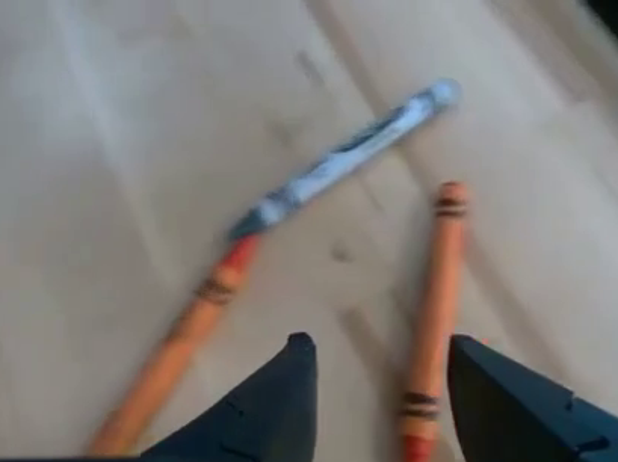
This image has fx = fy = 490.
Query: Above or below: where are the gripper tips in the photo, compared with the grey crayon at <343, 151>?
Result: below
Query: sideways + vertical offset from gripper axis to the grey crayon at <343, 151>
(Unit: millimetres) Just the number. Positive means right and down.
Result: [-11, -36]
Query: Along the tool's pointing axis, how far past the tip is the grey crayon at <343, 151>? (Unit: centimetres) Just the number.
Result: 6.9
